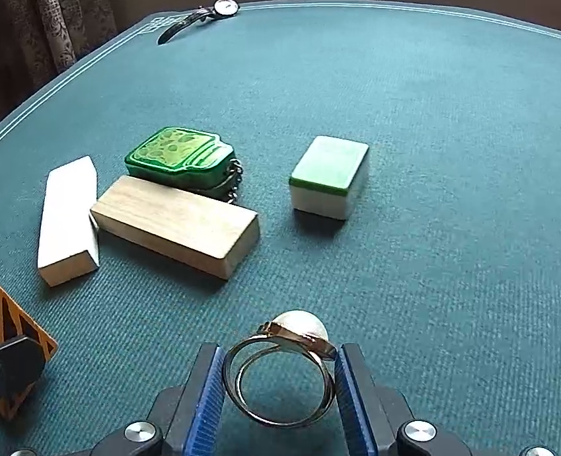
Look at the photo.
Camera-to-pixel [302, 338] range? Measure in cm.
11.7cm
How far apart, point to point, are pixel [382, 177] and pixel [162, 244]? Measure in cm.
11.8cm
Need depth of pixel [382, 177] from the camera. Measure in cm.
21.2cm
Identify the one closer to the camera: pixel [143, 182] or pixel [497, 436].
Pixel [497, 436]
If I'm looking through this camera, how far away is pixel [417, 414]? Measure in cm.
12.4cm
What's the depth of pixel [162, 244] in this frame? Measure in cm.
18.4cm
